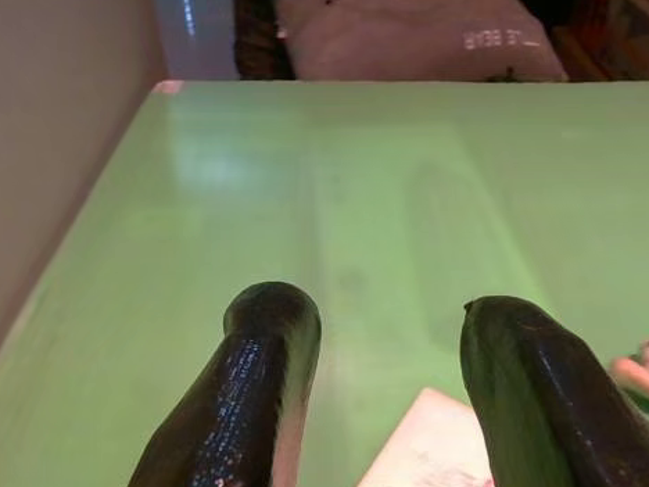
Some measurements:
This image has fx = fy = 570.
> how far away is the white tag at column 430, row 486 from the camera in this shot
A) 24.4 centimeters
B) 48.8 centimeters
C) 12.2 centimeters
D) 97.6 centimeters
A) 24.4 centimeters
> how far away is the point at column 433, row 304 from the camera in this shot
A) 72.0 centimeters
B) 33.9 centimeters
B) 33.9 centimeters
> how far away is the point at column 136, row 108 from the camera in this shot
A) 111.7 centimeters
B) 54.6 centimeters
B) 54.6 centimeters
